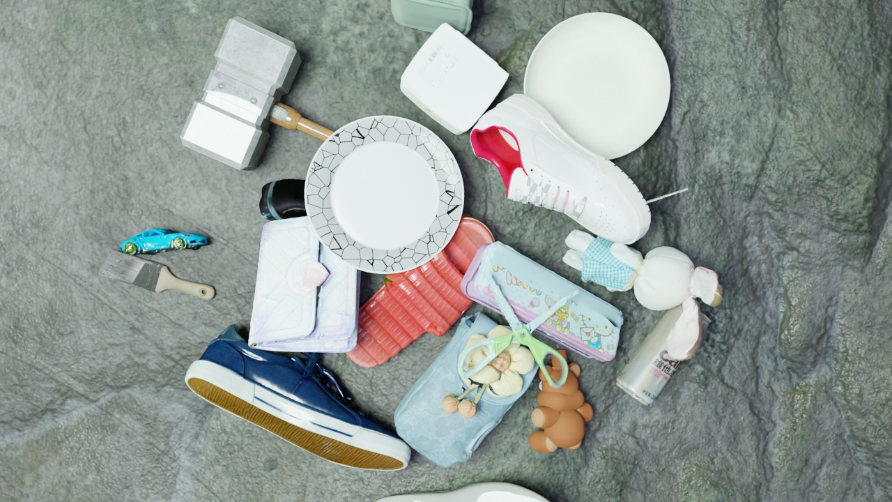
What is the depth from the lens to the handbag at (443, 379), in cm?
78.9
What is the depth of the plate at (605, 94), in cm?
80.9
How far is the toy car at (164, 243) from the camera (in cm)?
81.4
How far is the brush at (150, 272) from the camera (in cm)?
83.3
